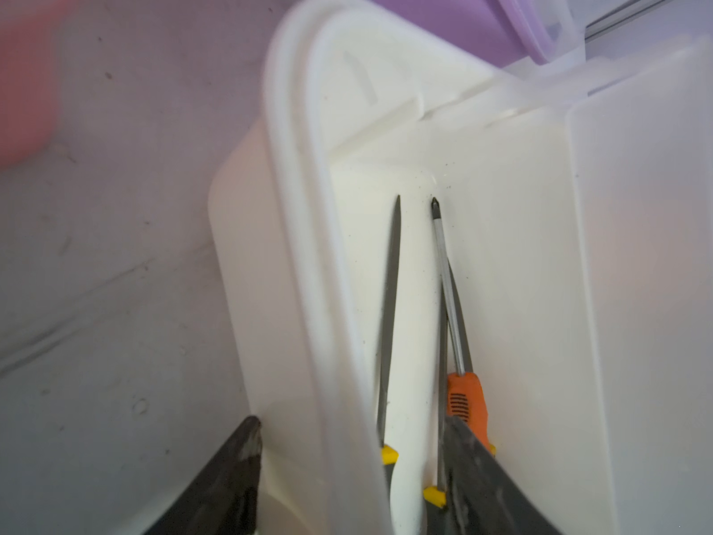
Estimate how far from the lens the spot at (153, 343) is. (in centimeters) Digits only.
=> 9.3
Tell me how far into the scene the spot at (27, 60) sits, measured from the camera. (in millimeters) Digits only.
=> 77
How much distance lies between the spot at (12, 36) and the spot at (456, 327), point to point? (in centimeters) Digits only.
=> 22.5
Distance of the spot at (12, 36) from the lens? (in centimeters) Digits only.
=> 7.5
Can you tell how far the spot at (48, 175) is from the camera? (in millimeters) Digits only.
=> 80
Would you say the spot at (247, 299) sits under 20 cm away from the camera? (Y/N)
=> Y
